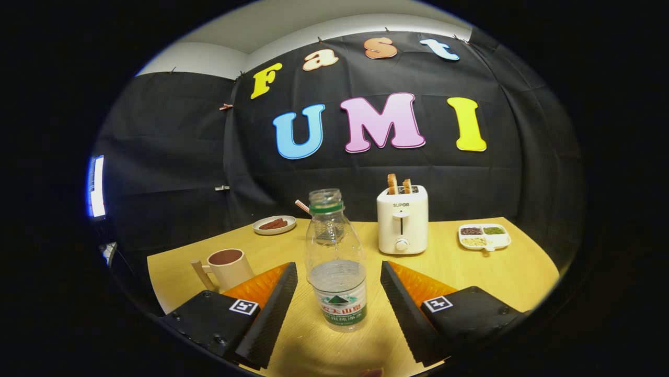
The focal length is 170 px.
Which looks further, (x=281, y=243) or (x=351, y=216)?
(x=351, y=216)

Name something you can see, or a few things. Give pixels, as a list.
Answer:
- clear bottle (336,267)

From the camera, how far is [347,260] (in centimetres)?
13.8

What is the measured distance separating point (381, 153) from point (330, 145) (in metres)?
0.23

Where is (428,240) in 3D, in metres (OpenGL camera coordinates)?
(0.251, -0.145, -0.419)

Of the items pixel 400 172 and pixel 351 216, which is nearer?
pixel 400 172

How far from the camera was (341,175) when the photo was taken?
0.74 meters

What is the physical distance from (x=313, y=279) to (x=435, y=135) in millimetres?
698

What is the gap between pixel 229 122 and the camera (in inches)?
38.02

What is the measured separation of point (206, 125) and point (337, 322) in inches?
53.88

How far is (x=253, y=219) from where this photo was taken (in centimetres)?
99.7

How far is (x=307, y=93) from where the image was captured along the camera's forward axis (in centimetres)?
73.6

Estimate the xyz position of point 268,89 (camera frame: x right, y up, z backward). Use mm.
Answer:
(-450, 777, -826)

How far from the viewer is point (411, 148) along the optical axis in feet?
2.03

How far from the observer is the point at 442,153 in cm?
57.3

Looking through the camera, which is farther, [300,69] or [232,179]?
[232,179]

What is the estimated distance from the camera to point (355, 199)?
73.7cm

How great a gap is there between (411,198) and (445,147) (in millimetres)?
420
